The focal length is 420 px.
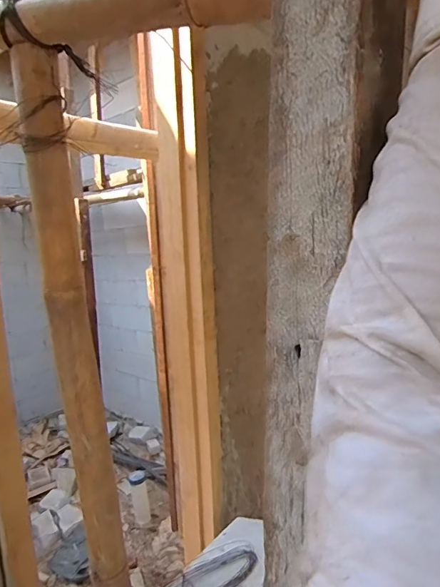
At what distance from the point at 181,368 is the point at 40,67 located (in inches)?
24.88

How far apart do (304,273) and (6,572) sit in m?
0.678

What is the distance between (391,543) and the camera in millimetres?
121

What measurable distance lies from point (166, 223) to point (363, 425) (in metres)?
0.805

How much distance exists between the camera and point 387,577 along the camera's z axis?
0.381 ft

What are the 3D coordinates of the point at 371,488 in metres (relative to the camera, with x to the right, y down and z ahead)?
(0.050, 0.064, 0.135)

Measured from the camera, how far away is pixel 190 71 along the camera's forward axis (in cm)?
83.3

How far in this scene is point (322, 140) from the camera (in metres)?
0.207

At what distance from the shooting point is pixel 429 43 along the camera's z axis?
0.602ft

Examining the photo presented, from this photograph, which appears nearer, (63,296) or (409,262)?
(409,262)

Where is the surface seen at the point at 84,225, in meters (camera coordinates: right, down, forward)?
(-0.879, -0.435, 2.724)

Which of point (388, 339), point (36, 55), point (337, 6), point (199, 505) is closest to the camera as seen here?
point (388, 339)

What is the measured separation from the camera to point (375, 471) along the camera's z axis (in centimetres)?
13.8

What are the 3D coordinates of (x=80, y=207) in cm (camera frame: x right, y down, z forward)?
(-88.8, -53.9, 267.1)

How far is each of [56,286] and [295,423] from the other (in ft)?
1.575

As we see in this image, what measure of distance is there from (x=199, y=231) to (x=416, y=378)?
752 mm

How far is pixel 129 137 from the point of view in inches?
60.65

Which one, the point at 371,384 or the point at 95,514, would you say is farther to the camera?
the point at 95,514

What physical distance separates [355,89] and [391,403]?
142mm

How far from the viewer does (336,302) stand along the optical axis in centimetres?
18.7

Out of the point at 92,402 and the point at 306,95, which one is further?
the point at 92,402

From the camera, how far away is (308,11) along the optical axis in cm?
20.7

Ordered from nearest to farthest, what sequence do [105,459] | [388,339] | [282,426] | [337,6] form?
1. [388,339]
2. [337,6]
3. [282,426]
4. [105,459]
